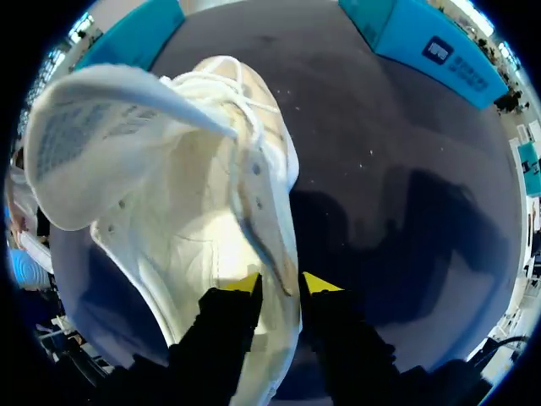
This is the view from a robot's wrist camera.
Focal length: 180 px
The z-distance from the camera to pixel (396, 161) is 16.2 cm.
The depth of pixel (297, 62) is 17.7 cm.
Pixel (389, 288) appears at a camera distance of 15.1 cm.
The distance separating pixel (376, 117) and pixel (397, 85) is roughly 9.5 cm.
